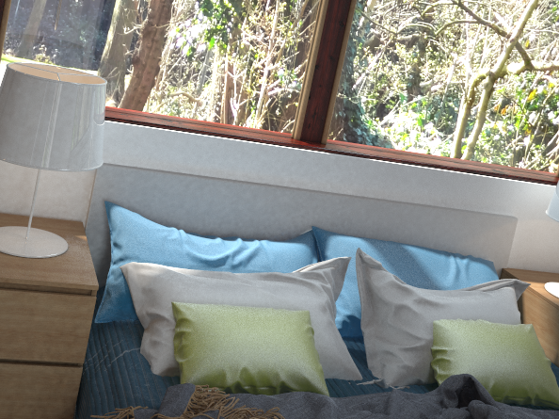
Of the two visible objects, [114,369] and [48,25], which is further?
[48,25]

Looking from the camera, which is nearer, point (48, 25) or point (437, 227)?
point (48, 25)

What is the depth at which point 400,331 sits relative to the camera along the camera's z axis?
3.00 m

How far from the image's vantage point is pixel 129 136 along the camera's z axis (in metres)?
3.13

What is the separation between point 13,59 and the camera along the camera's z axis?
3038 mm

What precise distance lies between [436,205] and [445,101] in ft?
1.52

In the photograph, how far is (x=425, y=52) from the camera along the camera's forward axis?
357 centimetres

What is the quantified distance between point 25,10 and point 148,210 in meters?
0.89

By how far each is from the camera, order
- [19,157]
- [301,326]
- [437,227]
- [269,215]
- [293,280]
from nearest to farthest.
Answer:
[19,157]
[301,326]
[293,280]
[269,215]
[437,227]

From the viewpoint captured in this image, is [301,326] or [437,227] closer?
[301,326]

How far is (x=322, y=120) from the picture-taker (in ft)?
11.5

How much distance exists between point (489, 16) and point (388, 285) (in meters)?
1.36

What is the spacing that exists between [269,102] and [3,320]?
1405 mm

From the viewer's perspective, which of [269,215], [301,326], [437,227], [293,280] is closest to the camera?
[301,326]

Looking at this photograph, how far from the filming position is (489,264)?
366 centimetres

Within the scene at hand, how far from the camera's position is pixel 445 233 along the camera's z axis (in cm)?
366

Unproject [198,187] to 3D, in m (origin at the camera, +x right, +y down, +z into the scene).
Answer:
(-0.32, -0.09, 3.24)

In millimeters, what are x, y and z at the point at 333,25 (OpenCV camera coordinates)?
(230, -764, 3387)

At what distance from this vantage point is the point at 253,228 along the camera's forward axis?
3.37m

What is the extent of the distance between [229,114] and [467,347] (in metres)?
1.27

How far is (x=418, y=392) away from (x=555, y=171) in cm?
155

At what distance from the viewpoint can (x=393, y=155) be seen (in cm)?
360

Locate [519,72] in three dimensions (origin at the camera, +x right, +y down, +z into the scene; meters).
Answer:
(1.09, -0.62, 3.74)
